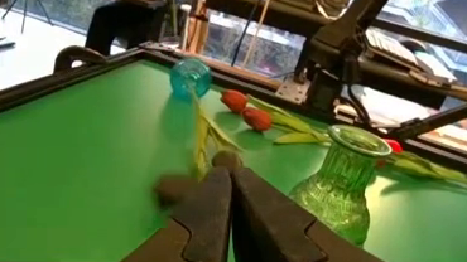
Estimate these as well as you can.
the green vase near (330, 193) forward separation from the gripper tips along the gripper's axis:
20.3 centimetres
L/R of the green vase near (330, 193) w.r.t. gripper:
right
